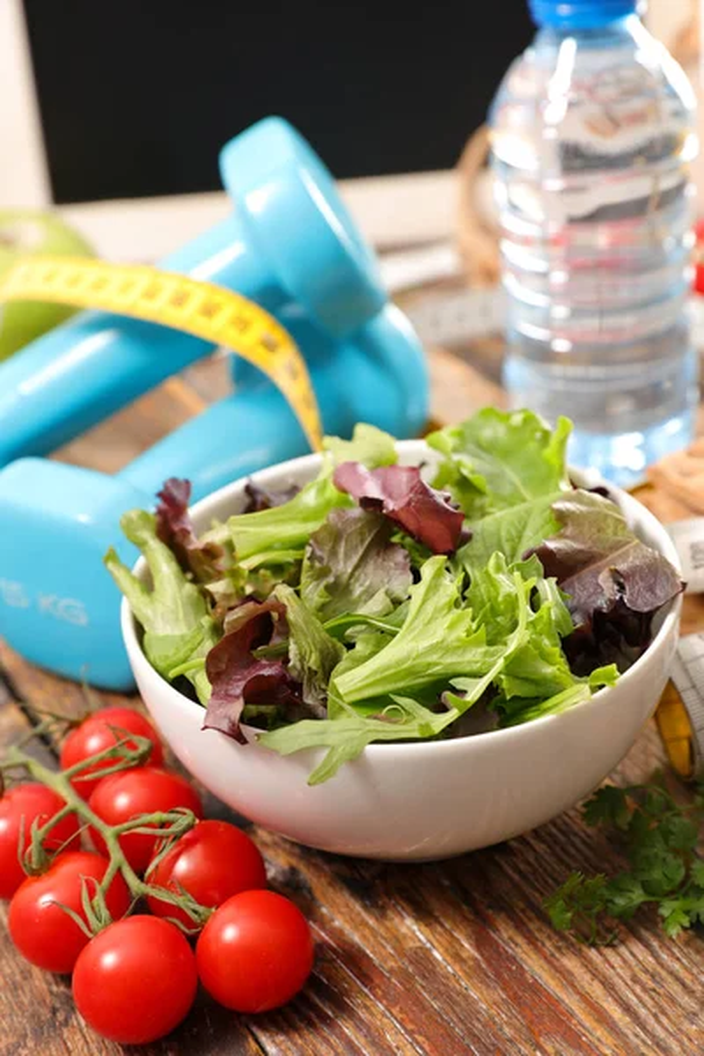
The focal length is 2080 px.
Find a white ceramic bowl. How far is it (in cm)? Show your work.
Location: (418, 773)
Opposite edges: (175, 752), (634, 736)
Apparent span = √((634 - 175)² + (752 - 736)²) = 459 px
True span ≈ 11.4 cm
Distance = focal length × true span / apparent span = 2080 × 11.4 / 459 = 51.7 cm
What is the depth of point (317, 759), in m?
0.503
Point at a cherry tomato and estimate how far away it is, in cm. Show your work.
Location: (136, 981)
Opposite edges: (102, 1035), (171, 924)
Apparent span = √((171 - 102)² + (1035 - 924)²) = 131 px
True span ≈ 3.2 cm
Distance = focal length × true span / apparent span = 2080 × 3.2 / 131 = 50.8 cm
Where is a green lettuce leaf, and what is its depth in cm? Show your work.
Location: (354, 734)
Opposite edges: (261, 743), (454, 715)
Apparent span = √((454 - 261)² + (743 - 715)²) = 195 px
True span ≈ 4.7 cm
Distance = focal length × true span / apparent span = 2080 × 4.7 / 195 = 50.1 cm
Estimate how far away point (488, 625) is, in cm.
52.2
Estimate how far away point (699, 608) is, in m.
0.613
